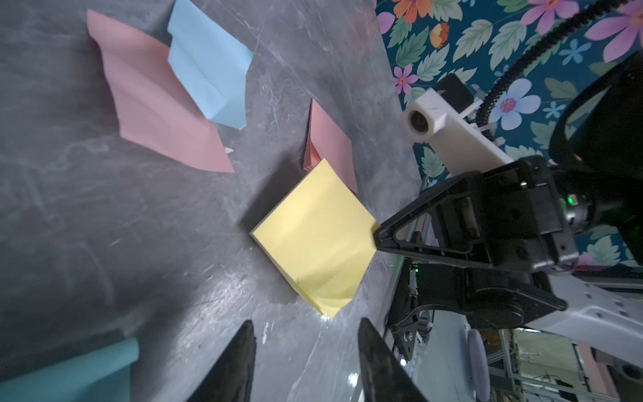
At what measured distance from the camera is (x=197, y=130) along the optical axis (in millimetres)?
125

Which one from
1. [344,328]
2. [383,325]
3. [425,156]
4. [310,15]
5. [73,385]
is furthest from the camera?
[425,156]

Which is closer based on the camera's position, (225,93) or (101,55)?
(101,55)

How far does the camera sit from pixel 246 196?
0.15 meters

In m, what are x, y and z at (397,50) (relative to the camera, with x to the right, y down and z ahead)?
(0.197, -0.324, 0.511)

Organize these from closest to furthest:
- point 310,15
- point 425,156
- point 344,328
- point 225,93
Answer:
point 225,93 → point 344,328 → point 310,15 → point 425,156

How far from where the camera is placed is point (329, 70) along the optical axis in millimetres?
264

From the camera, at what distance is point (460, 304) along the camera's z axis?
280mm

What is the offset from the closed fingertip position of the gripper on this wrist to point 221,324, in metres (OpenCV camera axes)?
(-0.050, 0.013, 0.030)

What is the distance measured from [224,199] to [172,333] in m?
0.07

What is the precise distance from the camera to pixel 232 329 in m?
0.13

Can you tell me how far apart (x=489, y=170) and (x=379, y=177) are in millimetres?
177

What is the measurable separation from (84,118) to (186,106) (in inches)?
1.68

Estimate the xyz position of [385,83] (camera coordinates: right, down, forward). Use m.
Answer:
(0.144, -0.214, 0.430)

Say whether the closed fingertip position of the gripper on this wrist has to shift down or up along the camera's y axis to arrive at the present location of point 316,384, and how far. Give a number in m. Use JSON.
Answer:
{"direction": "down", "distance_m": 0.082}

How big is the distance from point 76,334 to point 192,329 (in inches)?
1.70

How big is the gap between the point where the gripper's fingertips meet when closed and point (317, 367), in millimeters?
109

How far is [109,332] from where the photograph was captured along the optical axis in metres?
0.09

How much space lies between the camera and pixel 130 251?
0.325 ft

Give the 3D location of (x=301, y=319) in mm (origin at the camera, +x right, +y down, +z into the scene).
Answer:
(-7, 84, 172)

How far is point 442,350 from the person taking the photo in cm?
44.2

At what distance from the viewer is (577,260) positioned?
0.12 m

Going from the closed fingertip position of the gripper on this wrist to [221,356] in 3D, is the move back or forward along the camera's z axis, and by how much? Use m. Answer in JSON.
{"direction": "back", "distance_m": 0.026}

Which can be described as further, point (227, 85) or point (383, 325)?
point (383, 325)

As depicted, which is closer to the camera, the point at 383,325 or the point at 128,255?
the point at 128,255

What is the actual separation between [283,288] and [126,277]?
94 millimetres

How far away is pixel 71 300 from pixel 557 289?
376 millimetres
